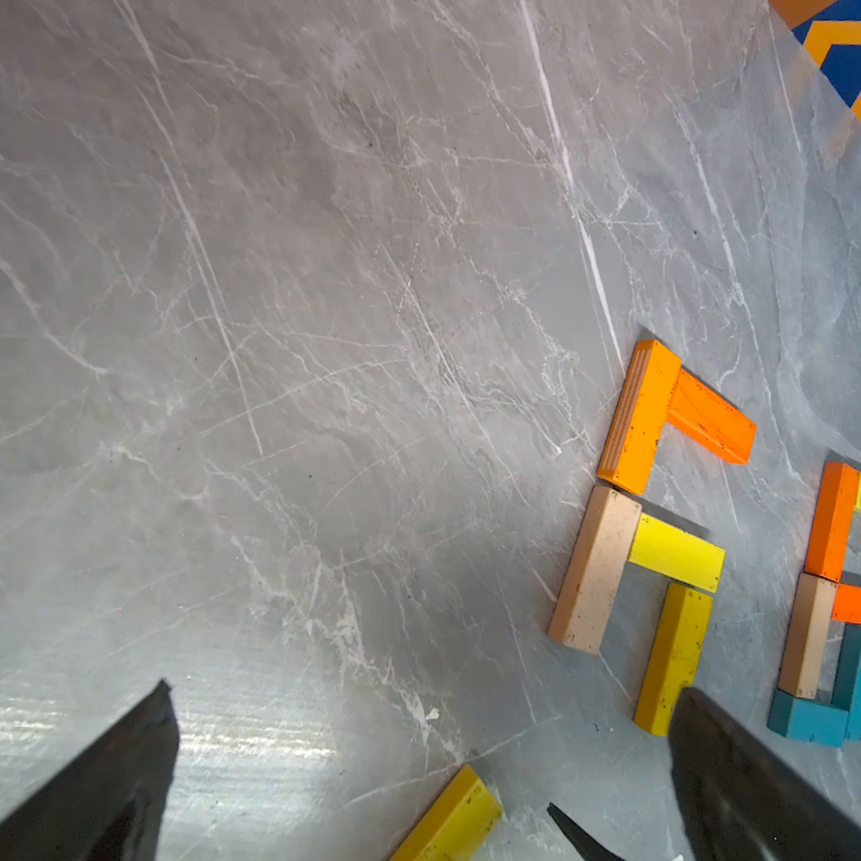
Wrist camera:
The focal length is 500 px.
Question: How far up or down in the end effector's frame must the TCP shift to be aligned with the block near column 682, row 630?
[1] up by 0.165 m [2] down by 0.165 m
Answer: 2

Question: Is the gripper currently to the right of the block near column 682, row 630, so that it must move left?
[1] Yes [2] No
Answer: 2

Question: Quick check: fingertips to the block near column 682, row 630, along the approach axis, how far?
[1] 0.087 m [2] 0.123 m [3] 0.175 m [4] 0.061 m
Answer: 3

